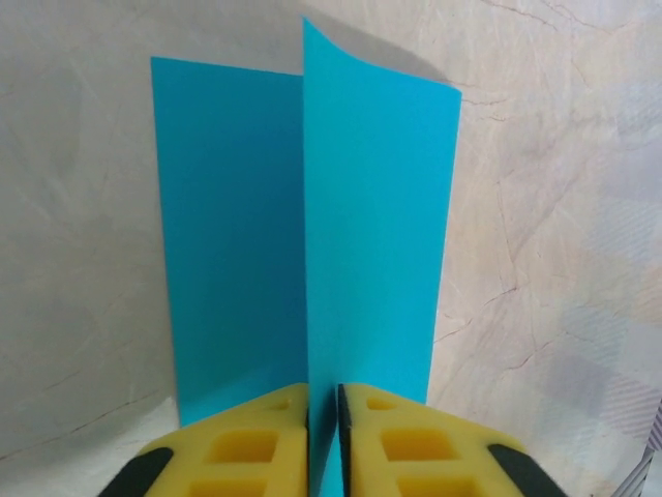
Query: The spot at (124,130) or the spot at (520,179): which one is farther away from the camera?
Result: spot at (520,179)
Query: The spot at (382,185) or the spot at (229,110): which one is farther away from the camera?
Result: spot at (382,185)
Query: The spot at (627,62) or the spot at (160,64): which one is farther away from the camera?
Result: spot at (627,62)
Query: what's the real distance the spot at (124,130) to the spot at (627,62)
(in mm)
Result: 247
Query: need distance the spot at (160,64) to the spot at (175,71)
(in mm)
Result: 3
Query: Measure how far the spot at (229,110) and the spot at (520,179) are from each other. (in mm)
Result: 132
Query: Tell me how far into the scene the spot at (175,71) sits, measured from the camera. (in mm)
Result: 77
